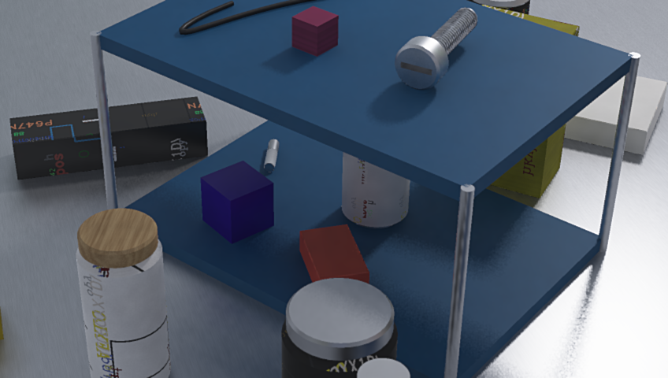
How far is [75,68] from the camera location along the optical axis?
1386 millimetres

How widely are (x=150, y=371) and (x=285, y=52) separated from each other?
0.902 ft

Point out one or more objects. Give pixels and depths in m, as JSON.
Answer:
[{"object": "jar", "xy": [336, 329], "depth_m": 0.813}, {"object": "block", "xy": [332, 254], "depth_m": 1.049}]

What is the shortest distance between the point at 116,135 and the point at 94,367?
0.319 metres

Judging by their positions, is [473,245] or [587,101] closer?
[587,101]

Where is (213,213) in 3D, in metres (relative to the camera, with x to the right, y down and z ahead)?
(-0.107, 0.022, 1.105)

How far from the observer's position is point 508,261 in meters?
1.082

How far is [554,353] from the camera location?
1004 millimetres

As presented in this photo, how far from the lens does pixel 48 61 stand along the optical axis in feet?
4.589

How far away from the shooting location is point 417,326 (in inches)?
39.68

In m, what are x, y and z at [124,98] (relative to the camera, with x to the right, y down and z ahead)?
(-0.223, -0.096, 1.333)

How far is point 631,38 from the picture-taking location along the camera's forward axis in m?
1.471

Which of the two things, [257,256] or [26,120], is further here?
[26,120]

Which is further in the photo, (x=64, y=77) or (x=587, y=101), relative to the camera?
(x=64, y=77)

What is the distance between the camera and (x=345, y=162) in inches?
43.16

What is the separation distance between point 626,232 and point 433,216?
0.584 feet

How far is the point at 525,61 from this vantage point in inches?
39.40

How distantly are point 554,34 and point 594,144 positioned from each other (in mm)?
257
